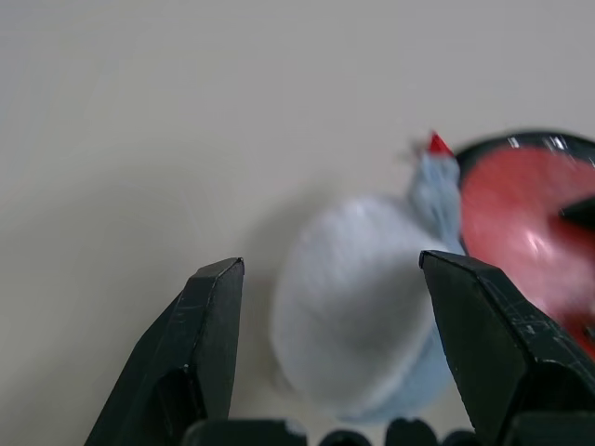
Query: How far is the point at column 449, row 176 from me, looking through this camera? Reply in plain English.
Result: Looking through the camera, the point at column 449, row 176 is about 0.115m away.
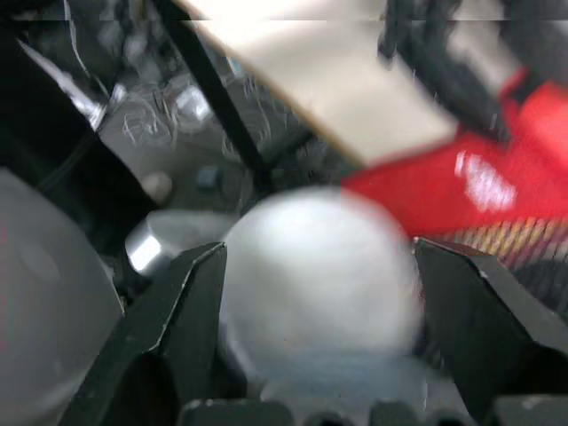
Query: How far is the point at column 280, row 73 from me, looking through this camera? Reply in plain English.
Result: Looking through the camera, the point at column 280, row 73 is about 0.312m away.
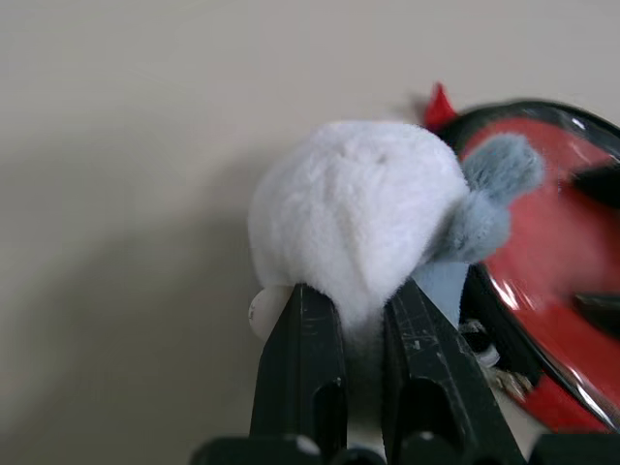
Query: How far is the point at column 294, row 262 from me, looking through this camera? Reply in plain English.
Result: Looking through the camera, the point at column 294, row 262 is about 0.080m away.
